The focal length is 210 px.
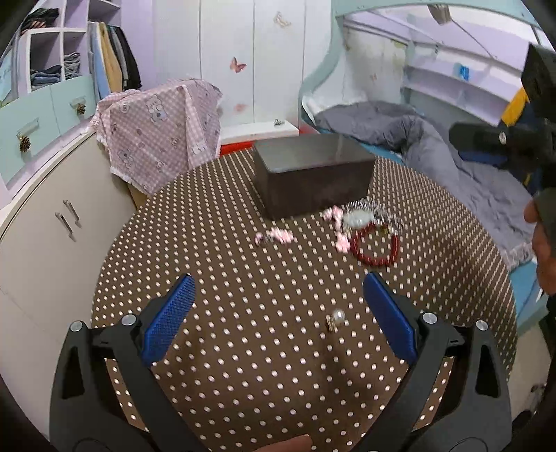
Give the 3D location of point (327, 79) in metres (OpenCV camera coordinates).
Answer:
(0.401, -1.133, 1.506)

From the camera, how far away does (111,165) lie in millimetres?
772

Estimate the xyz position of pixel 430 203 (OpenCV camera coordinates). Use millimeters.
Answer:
(247, -19, 286)

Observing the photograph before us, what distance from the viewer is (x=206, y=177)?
1.108 feet

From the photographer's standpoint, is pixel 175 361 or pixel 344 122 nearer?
pixel 175 361

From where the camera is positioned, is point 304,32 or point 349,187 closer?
point 349,187

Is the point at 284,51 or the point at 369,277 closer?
the point at 369,277

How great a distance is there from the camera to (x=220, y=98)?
1.323 metres

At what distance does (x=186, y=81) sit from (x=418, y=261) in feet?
3.825

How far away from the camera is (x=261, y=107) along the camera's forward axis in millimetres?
1567

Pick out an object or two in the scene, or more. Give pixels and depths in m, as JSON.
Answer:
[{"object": "brown dotted tablecloth", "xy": [226, 348], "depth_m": 0.142}, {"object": "small pearl earring", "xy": [336, 318], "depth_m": 0.162}, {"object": "pale round pendant", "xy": [358, 218], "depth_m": 0.251}, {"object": "dark box", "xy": [313, 174], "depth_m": 0.231}]

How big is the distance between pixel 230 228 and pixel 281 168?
0.092m

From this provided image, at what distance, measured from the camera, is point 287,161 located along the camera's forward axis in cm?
23.3

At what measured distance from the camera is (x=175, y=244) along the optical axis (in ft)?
0.747

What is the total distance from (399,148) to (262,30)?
128.2 cm

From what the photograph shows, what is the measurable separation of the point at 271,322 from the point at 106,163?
1.046 metres

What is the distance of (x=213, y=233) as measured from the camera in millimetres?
244

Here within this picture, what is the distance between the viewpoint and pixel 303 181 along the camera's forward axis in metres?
0.235
